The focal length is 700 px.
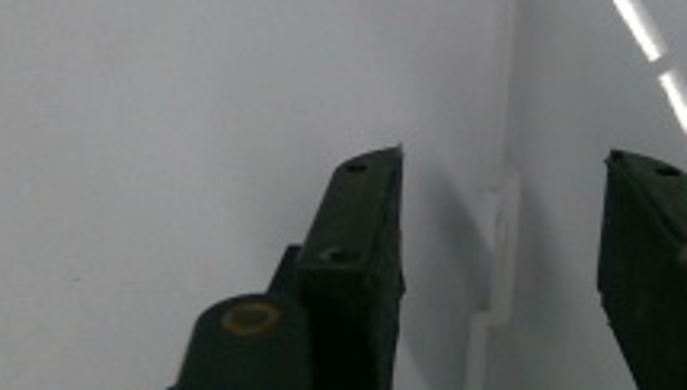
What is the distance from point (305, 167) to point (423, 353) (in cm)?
3.9

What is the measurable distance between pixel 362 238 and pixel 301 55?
60 mm

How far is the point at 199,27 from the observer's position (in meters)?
0.13

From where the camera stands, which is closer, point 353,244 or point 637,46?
point 353,244

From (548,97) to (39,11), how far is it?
94 millimetres

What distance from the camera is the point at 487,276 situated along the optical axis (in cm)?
12.2

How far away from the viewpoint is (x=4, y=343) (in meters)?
0.13

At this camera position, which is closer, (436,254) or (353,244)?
(353,244)

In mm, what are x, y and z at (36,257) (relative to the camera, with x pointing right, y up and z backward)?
(-52, -11, -128)

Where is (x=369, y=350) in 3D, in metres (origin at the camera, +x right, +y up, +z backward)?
(0.003, -0.016, -0.073)

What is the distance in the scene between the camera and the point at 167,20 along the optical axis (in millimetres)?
131

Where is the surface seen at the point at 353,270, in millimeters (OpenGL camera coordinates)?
(1, -7, -71)

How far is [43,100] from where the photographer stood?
131 mm

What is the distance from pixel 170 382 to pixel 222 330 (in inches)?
2.41

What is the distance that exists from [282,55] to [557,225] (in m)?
0.06

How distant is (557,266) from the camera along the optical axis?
0.12 meters

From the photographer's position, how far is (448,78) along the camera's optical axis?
0.412ft

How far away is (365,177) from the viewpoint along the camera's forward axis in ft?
0.30

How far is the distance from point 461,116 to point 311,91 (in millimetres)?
28

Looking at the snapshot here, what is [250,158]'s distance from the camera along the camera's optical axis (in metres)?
0.13
